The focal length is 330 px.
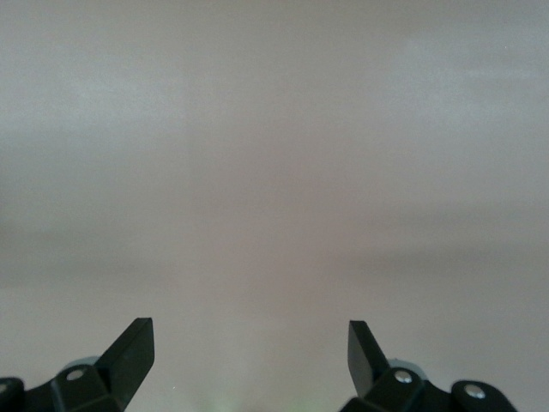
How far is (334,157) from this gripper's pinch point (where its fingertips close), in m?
0.425

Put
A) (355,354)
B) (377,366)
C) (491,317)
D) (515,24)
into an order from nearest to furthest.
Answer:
(377,366) → (355,354) → (515,24) → (491,317)

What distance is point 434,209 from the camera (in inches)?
22.19

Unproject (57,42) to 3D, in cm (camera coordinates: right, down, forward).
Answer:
(-34.9, -26.2, 52.2)

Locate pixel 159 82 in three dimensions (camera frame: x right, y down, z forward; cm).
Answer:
(-18.8, -20.0, 53.2)

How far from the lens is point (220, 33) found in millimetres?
516

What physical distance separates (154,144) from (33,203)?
0.244 meters

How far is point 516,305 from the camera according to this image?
1.946ft

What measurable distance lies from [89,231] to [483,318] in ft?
2.375

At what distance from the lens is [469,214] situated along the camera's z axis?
56.4cm

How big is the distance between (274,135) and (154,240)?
27.7 centimetres

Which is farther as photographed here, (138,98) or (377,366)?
(138,98)

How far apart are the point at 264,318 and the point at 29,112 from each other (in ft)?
1.742

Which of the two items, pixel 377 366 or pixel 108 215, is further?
pixel 108 215

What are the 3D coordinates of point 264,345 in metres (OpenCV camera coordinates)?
(-0.023, 0.258, 0.618)

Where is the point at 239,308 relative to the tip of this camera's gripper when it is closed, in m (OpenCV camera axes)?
(-0.056, 0.125, 0.440)

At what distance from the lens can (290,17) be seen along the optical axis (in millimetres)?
510

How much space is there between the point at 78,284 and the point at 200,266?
229 millimetres

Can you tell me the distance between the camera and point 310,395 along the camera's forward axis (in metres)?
0.637

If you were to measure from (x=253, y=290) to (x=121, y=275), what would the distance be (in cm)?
24.0

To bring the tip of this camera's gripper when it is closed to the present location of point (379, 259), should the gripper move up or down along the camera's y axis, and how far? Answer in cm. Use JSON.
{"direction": "down", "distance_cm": 3.2}

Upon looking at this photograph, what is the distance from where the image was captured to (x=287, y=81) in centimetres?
52.8

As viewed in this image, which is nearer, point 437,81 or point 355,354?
point 355,354

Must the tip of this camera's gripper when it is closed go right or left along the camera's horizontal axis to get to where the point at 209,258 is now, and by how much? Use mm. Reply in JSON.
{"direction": "left", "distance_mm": 107}

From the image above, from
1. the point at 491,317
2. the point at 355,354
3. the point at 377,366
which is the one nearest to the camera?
the point at 377,366

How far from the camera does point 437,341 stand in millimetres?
610

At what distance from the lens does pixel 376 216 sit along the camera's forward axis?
56.8 centimetres
